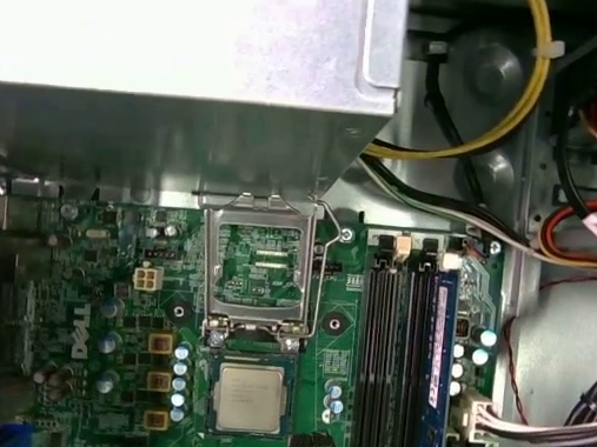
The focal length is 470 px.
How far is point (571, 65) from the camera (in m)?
0.220
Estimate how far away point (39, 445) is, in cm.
22.7
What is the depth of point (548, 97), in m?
0.231
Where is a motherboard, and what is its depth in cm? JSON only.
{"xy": [188, 337], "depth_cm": 22.7}
